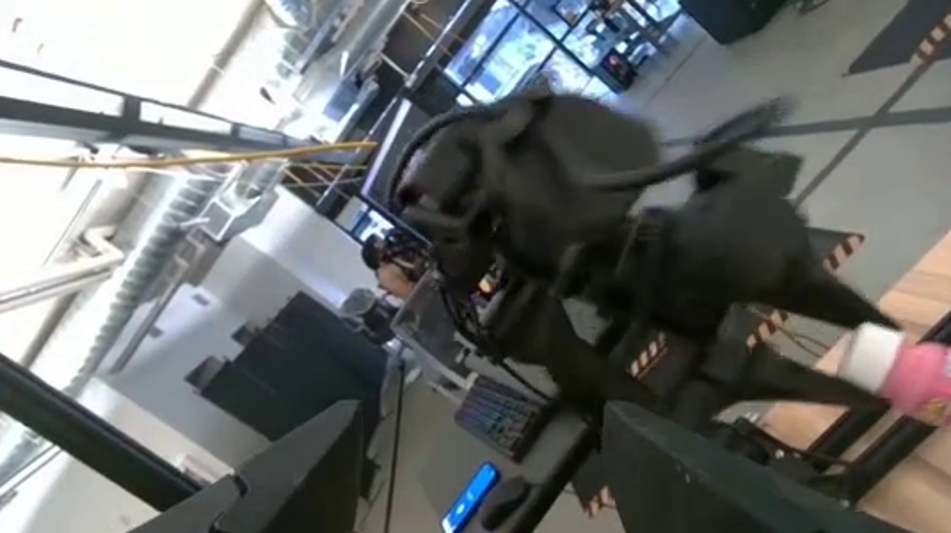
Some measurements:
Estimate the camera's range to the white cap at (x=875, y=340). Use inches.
11.3
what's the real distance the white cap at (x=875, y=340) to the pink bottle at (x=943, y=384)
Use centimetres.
3.3
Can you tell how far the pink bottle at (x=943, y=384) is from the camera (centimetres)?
27.3
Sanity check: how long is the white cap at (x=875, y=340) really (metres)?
0.031
